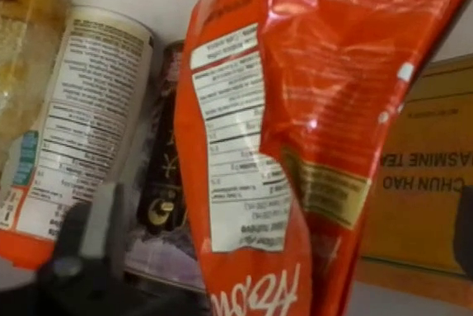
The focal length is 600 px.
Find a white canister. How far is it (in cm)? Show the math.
Position in the image: (86, 114)
Endpoints: (22, 267), (127, 16)
Size in the image = √((127 − 22)² + (267 − 16)²) = 272 px
True size ≈ 14.5 cm
Distance = focal length × true size / size in the image = 600 × 14.5 / 272 = 32.0 cm
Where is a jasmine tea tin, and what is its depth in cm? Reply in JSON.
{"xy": [444, 172], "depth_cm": 27.1}
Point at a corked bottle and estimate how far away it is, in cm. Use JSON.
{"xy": [3, 82], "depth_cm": 29.4}
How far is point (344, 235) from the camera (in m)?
0.171
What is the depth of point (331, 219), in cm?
17.3
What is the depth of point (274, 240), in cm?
17.7
